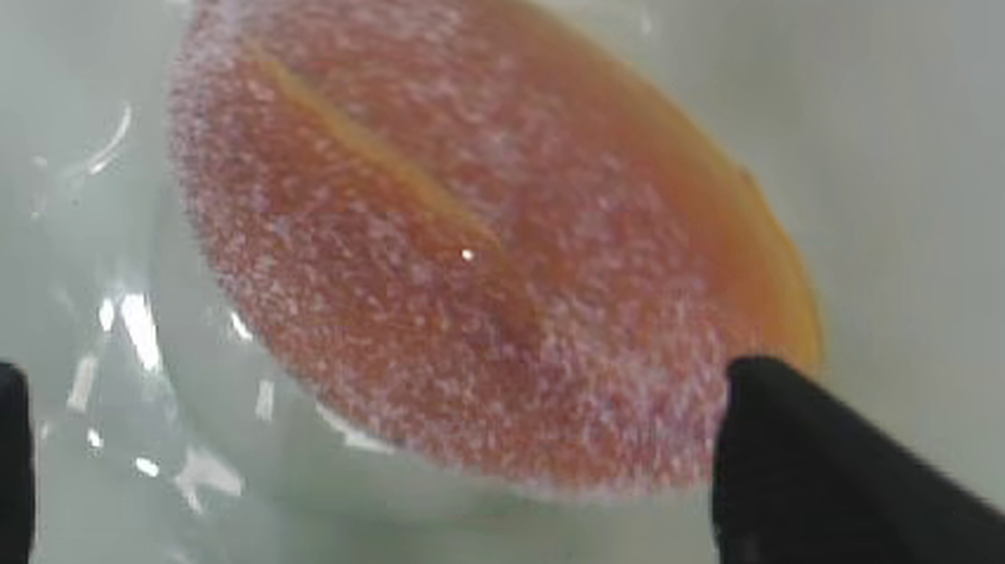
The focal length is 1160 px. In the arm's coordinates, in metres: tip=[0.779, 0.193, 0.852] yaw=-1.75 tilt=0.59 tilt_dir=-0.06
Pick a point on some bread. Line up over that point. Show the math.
Bread: pixel (461, 220)
Where the gripper would land: (392, 430)
Offset right in the image ≈ 0.009 m
Offset up in the image ≈ 0.026 m
Image right, in the arm's axes = (cos(yaw), sin(yaw)) = (cos(-1.75), sin(-1.75)) = (-0.178, -0.984)
Image up, in the arm's axes = (-sin(yaw), cos(yaw)) = (0.984, -0.178)
Move = offset right * image right + offset up * image up = 0.009 * (-0.178, -0.984) + 0.026 * (0.984, -0.178) = (0.024, -0.013) m
Goal = tip + move = (0.779, 0.193) + (0.024, -0.013) = (0.803, 0.180) m
Length of the move = sqrt(0.024^2 + (-0.013)^2) = 0.027 m
Lined up already (within 0.02 m)? 0.027 >= 0.02, so no
